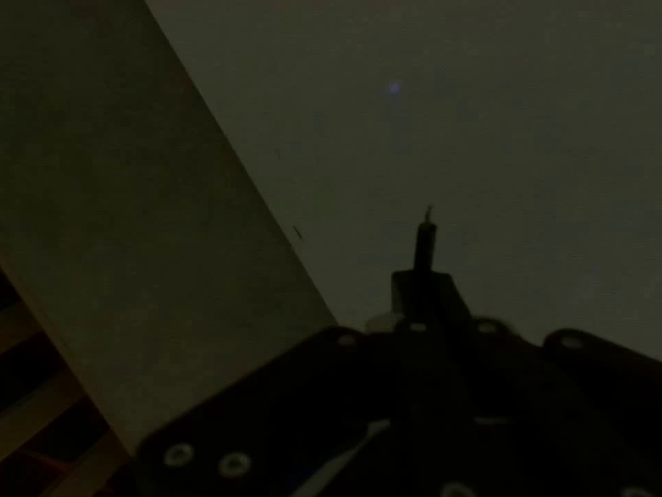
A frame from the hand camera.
depth reading for the spot at pixel x=237, y=178 (centimeters) = 23
farther item, the spot at pixel x=442, y=239 vs the spot at pixel x=224, y=313 = spot at pixel x=224, y=313
the spot at pixel x=170, y=208 distance from viewpoint (centimeters) = 24
range to the spot at pixel x=259, y=41 (centimeters) = 21
viewer distance to the spot at pixel x=129, y=177 (centimeters) = 24
camera depth of the spot at pixel x=304, y=92 (centimeters) = 21
